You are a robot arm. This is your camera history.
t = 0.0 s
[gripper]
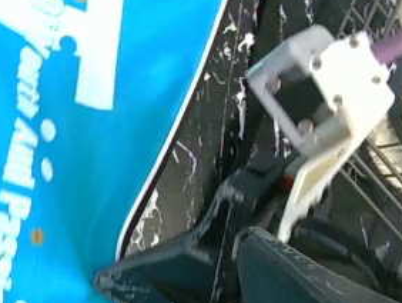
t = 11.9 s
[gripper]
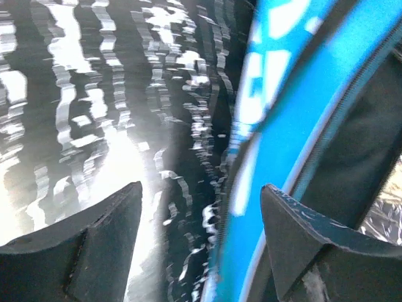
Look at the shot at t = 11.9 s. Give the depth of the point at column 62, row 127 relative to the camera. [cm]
around 28.0 cm
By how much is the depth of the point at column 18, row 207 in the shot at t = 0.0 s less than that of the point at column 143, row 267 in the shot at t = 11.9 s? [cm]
4.8 cm
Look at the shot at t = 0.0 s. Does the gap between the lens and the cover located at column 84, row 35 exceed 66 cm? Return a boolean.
false
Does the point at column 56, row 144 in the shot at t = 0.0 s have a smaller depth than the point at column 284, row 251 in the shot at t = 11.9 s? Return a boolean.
false
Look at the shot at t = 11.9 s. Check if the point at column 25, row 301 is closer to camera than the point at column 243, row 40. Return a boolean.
true
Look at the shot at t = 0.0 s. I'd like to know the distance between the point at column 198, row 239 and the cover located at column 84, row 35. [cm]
around 14.9 cm
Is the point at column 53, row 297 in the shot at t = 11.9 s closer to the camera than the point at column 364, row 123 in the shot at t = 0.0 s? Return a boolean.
true
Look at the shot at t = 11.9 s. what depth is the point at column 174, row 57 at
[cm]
around 32.8 cm
